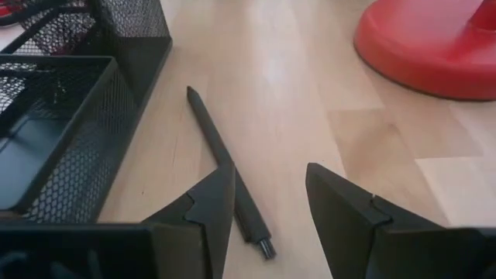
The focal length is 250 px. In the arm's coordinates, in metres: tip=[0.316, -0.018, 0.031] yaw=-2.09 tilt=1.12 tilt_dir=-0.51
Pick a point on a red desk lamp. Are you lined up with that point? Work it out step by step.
Red desk lamp: at (426, 39)
Going straight down, the gripper lands at: (269, 218)
Error right in the image ≈ 0.135 m
Error up in the image ≈ 0.137 m
Image right, in the arm's axes = (cos(yaw), sin(yaw)) = (cos(-2.09), sin(-2.09)) = (-0.496, -0.868)
Image up, in the arm's axes = (-sin(yaw), cos(yaw)) = (0.868, -0.496)
Move = error right × image right + error up × image up = 0.135 × (-0.496, -0.868) + 0.137 × (0.868, -0.496) = (0.052, -0.185) m
Goal = tip + move = (0.316, -0.018) + (0.052, -0.185) = (0.368, -0.203) m
Distance to move = √(0.052² + (-0.185)²) = 0.192 m
Lined up (within 0.02 m)? 0.192 ≥ 0.02, so no
